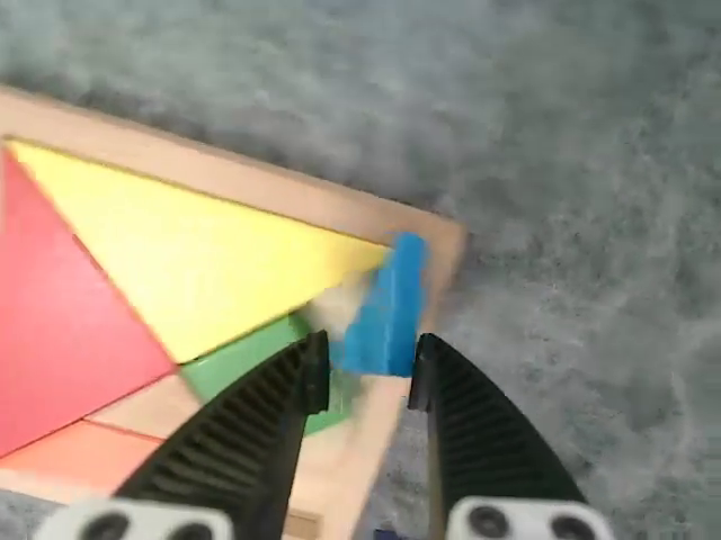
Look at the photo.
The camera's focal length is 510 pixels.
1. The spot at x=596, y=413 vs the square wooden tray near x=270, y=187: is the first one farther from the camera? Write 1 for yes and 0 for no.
1
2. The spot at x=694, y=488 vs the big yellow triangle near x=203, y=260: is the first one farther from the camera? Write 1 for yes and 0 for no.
1
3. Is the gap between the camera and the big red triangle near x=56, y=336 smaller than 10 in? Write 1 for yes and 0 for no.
1
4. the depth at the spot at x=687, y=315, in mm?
147 mm
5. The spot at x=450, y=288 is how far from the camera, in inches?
5.8 in
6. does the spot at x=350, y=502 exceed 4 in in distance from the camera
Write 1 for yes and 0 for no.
1
